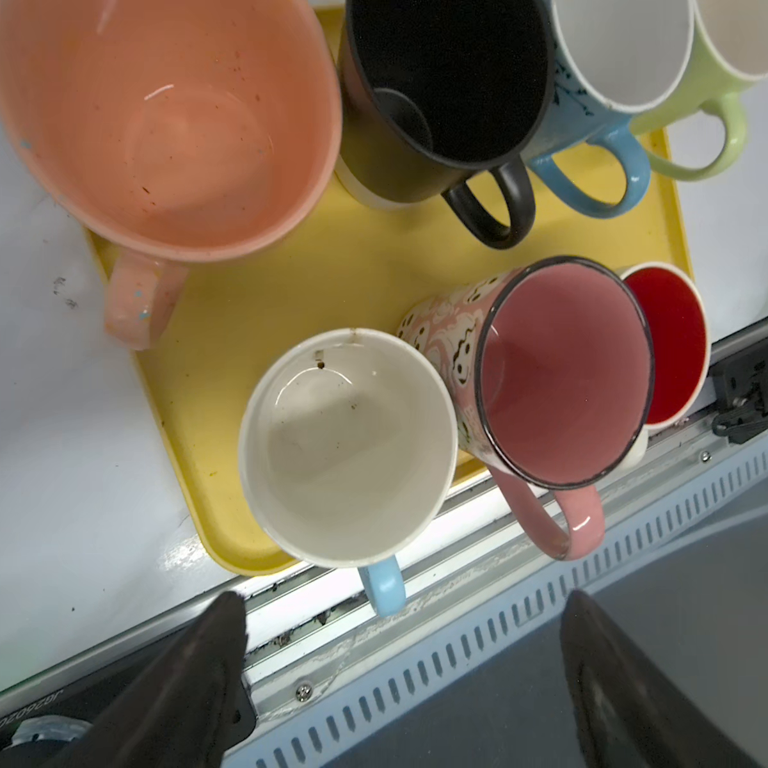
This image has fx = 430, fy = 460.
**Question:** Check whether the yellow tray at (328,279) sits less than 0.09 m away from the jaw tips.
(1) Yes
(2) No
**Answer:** (2)

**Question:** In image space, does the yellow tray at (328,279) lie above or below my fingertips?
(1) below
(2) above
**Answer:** (2)

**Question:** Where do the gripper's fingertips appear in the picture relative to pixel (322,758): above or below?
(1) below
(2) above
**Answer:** (2)

